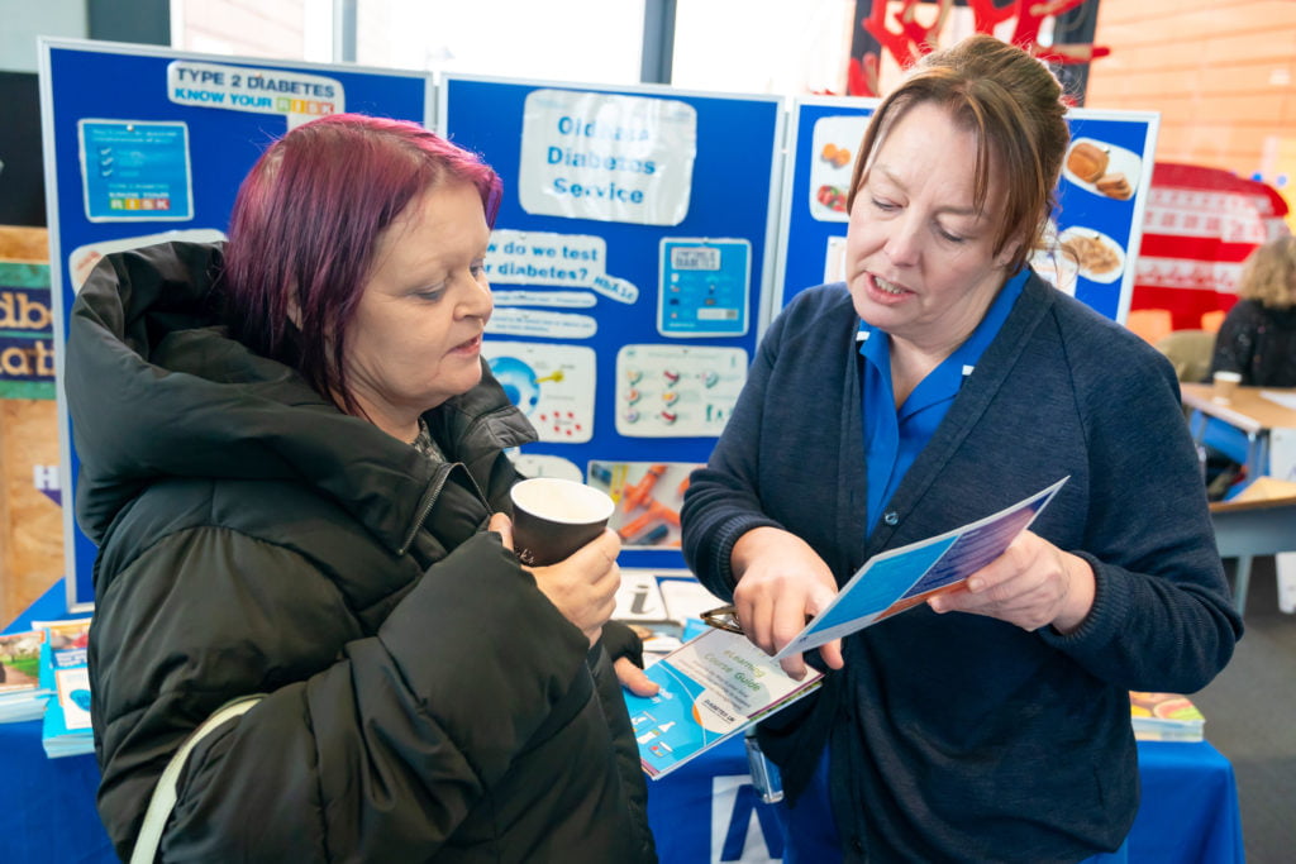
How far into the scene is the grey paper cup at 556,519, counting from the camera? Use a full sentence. Along the camera's viewing axis, the grey paper cup at 556,519 is 1.05 metres out.
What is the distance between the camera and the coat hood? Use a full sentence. From the viewpoint of this photo, the coat hood is 0.98 metres away.
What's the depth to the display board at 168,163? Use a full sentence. The display board at 168,163 appears at a camera distance of 1.90 metres.
